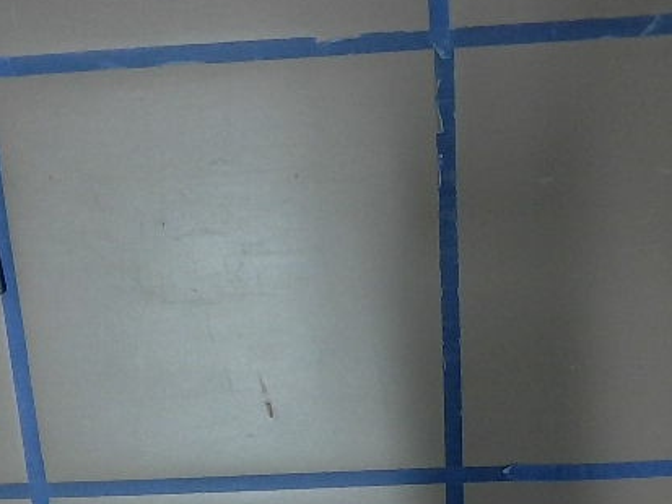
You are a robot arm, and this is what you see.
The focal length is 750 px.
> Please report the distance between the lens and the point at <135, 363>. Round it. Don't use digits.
Forty-two centimetres
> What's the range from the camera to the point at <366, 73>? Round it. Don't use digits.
Thirty-nine centimetres
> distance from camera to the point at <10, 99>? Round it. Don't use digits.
Forty centimetres
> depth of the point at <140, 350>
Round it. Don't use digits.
Forty-two centimetres
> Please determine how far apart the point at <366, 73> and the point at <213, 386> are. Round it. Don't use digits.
Nineteen centimetres
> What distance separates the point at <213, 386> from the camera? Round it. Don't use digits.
Forty-two centimetres
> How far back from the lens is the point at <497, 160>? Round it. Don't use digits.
Thirty-nine centimetres
